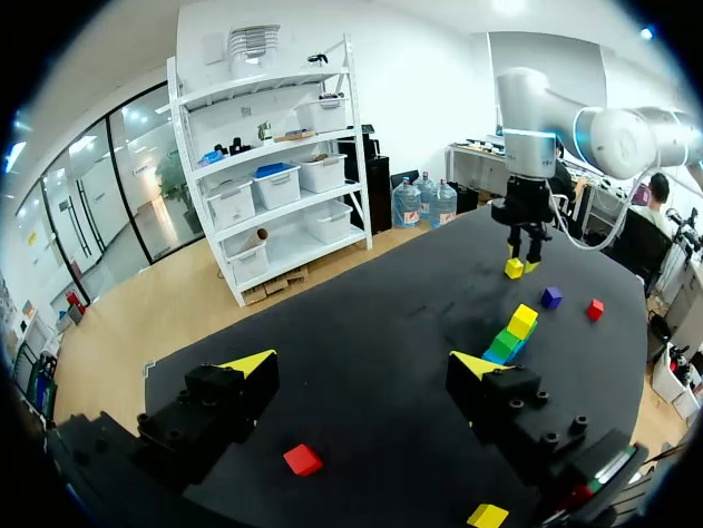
Query: What's the camera's distance to the spot at (489, 174)?
Result: It's 108.7 inches away.
Query: From the camera's point of view, which is nearer: the spot at (474, 168) or the spot at (304, 328)?
Result: The spot at (304, 328) is in front.
Query: From the camera, how far is the spot at (241, 338)?
Result: Close to 14.9 inches.
Query: Taking depth into account, what's the distance between the spot at (296, 441) and the spot at (304, 328)?
Result: Close to 7.8 inches.
